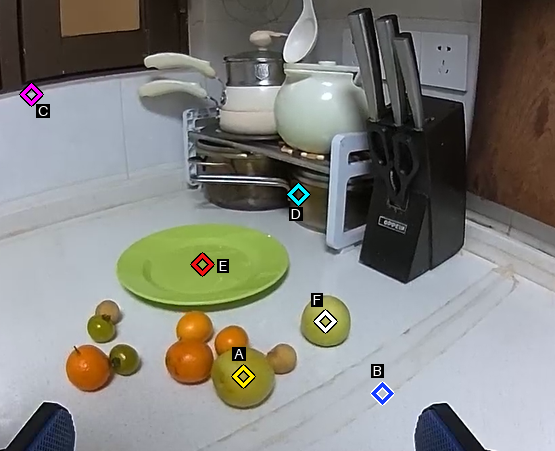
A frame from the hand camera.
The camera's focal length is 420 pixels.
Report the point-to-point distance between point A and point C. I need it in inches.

24.2 inches.

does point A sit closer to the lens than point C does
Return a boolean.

True

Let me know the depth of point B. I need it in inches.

13.3 inches.

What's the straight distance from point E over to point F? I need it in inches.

8.6 inches.

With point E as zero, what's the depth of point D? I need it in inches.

5.0 inches.

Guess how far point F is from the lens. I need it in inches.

15.2 inches.

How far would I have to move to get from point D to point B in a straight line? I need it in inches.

15.4 inches.

